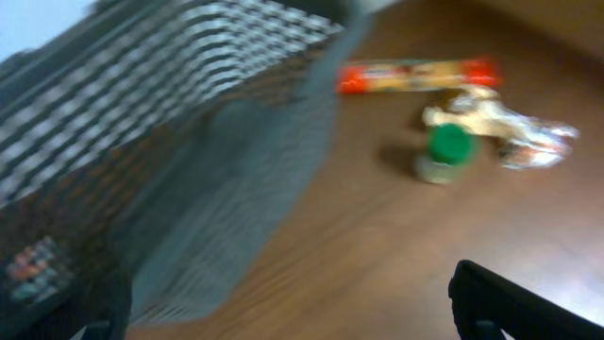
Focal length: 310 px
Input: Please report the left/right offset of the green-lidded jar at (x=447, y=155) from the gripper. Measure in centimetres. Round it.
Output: Close to 21 cm to the right.
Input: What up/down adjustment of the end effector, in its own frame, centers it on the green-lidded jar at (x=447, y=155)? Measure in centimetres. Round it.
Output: Go 10 cm down.
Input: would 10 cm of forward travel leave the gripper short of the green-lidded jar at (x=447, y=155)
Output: Yep
